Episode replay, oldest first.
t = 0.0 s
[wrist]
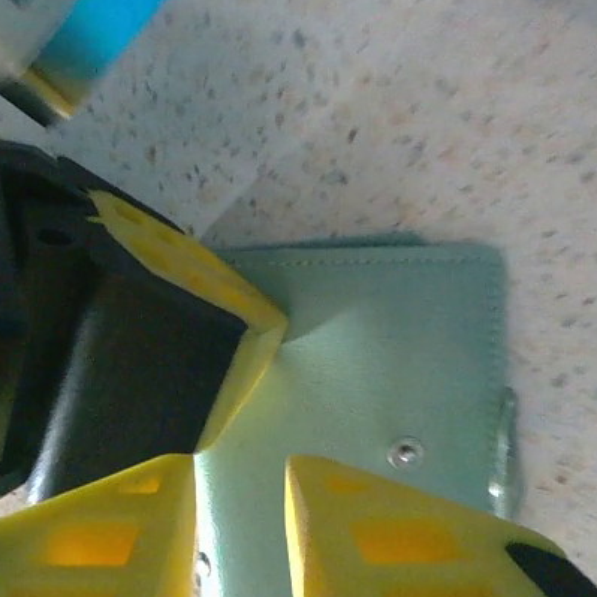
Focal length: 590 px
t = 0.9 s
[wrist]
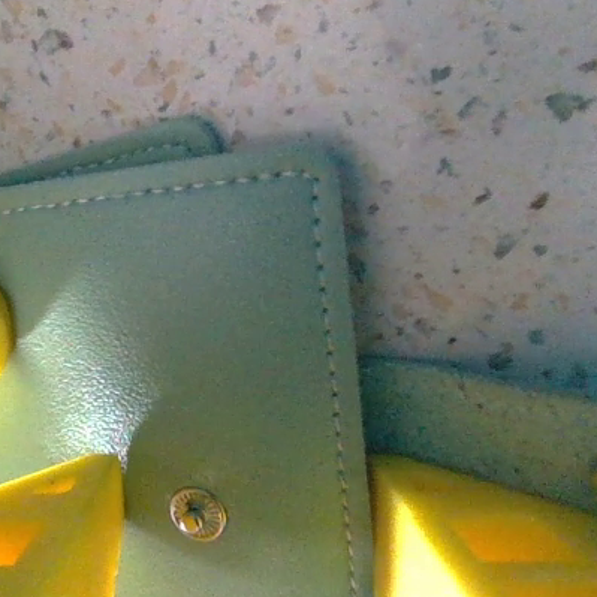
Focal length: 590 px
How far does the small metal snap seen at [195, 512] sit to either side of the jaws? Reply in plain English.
For the fingers to line up with the small metal snap seen at [195, 512], the hand should shift 0.3 inches left.
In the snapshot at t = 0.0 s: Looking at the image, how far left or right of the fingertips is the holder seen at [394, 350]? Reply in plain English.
I need to move sideways to line up with the holder seen at [394, 350], and the move is 1.7 inches right.
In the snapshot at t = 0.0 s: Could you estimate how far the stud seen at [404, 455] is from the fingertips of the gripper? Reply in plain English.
Measured from the fingertips, the stud seen at [404, 455] is 3.2 inches away.
